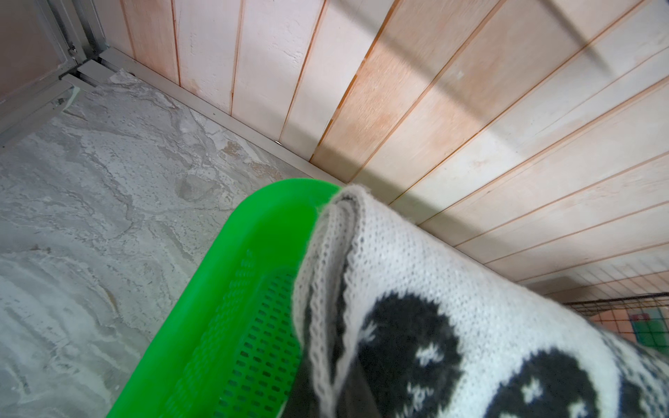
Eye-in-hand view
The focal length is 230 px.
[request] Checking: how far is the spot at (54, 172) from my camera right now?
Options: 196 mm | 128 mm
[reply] 196 mm
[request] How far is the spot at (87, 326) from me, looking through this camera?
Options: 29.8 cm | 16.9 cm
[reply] 16.9 cm
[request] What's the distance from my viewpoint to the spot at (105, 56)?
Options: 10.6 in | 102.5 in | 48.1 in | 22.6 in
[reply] 10.6 in
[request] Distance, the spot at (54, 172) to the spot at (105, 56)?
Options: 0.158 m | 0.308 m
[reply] 0.158 m
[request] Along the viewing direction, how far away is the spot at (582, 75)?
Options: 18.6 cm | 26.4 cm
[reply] 18.6 cm
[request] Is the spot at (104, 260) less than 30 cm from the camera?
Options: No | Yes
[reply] Yes
